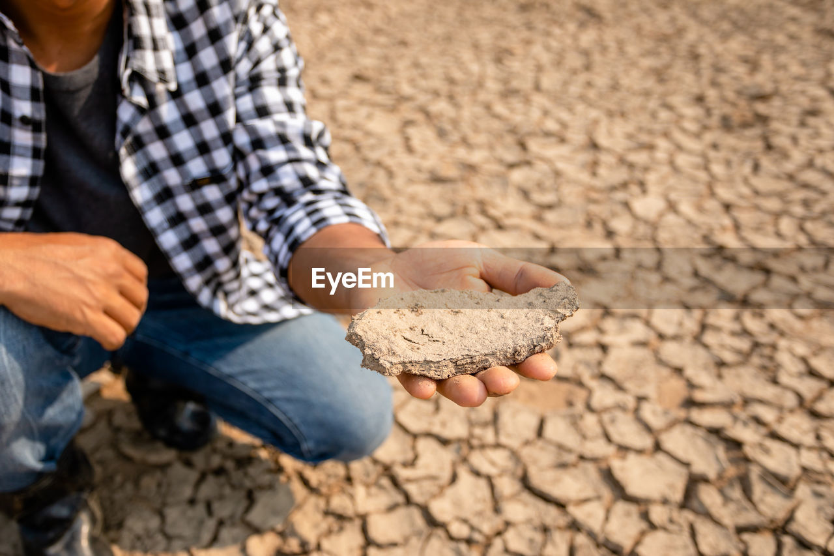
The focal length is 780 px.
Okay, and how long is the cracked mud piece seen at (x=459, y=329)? 6.7 inches
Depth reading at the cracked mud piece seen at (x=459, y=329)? 23.7 inches
